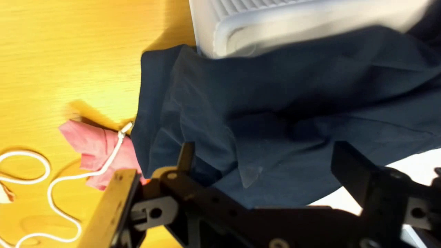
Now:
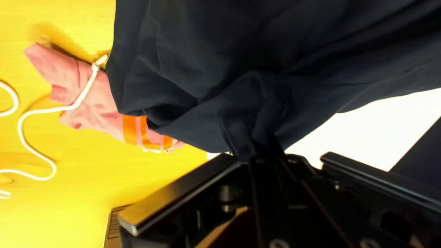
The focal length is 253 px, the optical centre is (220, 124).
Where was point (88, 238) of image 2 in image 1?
out of view
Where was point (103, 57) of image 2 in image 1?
[128, 124]
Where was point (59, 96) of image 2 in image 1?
[88, 164]
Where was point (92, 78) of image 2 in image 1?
[118, 145]
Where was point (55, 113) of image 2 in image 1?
[83, 178]
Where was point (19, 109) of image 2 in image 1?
[50, 176]
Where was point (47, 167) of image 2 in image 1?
[72, 228]
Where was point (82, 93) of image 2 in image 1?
[109, 159]
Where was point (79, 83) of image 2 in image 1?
[107, 150]
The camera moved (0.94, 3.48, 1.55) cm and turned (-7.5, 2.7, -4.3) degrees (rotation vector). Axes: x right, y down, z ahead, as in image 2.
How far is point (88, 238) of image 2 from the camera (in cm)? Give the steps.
In image 1: out of view, so can't triangulate
Estimated depth ≈ 86.3 cm
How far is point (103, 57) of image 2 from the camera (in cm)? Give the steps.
In image 1: (128, 124)
Lens distortion: small
With the camera's turn undone = (128, 124) rotated by (7.5, -2.7, 4.3) degrees = (115, 83)
Parallax in y = 83 - 57 = 26 px
Pixels from centre = 83 - 124 = -41 px
Depth = (focal length · move down - pixels from centre · move ahead) / parallax = (253 · 3.48 - (-41) · 1.55) / 26 = (880.44 - (-63.55)) / 26 = 943.99 / 26 = 36.3 cm
